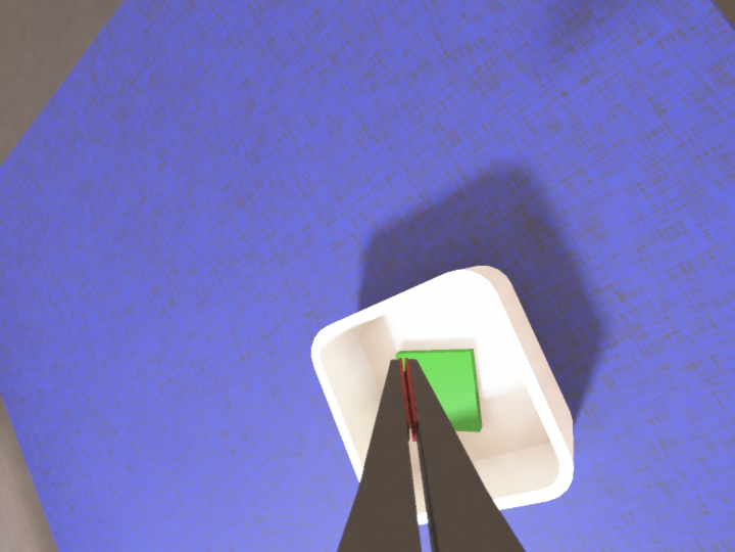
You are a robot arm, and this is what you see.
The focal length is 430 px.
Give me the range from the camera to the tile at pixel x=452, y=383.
The depth at the tile at pixel x=452, y=383 is 9.7 in.
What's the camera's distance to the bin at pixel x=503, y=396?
In camera coordinates, the bin at pixel x=503, y=396 has a depth of 9.5 in.
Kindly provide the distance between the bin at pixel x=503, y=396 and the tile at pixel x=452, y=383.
The tile at pixel x=452, y=383 lies at a distance from the bin at pixel x=503, y=396 of about 1.1 in.
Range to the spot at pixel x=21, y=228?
Relative to the camera, the spot at pixel x=21, y=228 sits at a depth of 17.2 in.
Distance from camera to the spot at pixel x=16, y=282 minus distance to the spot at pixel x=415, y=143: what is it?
Seen from the camera, the spot at pixel x=16, y=282 lies further off than the spot at pixel x=415, y=143 by about 7.4 in.
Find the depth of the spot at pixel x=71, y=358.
From the lens, the spot at pixel x=71, y=358 is about 16.3 in away.
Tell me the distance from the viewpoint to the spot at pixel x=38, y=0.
The spot at pixel x=38, y=0 appears at a camera distance of 73.3 in.
